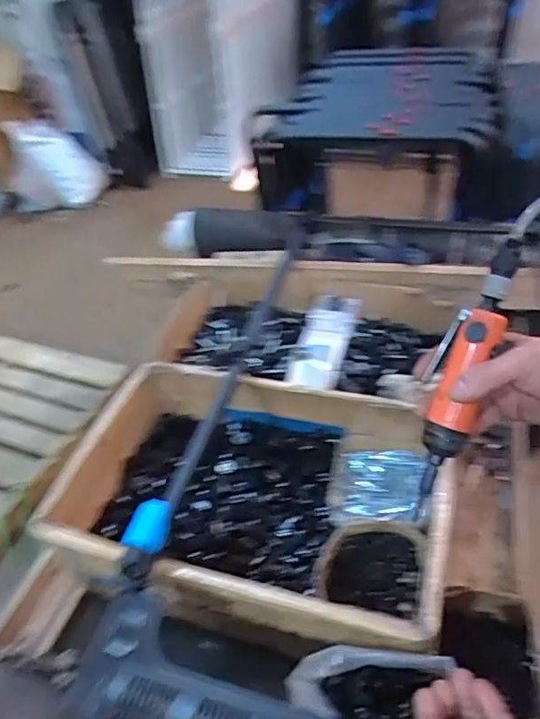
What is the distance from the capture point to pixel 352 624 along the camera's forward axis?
0.566m

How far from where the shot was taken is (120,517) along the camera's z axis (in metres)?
0.811

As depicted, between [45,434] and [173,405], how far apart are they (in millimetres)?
1074

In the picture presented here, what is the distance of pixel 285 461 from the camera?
0.869 meters

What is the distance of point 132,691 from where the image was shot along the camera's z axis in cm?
48.5

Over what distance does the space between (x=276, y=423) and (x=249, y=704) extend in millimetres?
484

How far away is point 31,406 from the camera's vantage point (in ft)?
6.447

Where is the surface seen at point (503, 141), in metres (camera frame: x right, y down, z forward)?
(0.491, -0.457, 1.102)

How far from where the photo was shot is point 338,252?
1.184 metres

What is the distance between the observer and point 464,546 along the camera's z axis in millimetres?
827

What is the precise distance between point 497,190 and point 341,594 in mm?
905

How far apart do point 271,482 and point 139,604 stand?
0.343 m

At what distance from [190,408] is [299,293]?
346 millimetres

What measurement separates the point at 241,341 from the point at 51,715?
0.757 m

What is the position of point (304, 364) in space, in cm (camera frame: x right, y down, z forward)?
(6.5, 1.1, 100.4)

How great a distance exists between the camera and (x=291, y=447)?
878mm

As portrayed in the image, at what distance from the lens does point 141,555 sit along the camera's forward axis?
569 mm

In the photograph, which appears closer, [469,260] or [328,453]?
[328,453]

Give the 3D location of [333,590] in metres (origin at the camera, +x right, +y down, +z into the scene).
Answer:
(0.089, 0.324, 0.727)

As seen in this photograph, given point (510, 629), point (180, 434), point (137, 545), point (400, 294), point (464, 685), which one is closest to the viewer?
point (464, 685)

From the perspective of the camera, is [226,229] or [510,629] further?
[226,229]

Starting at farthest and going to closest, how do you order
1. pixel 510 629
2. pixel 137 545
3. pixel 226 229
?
pixel 226 229 → pixel 510 629 → pixel 137 545

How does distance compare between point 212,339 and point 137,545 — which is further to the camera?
point 212,339
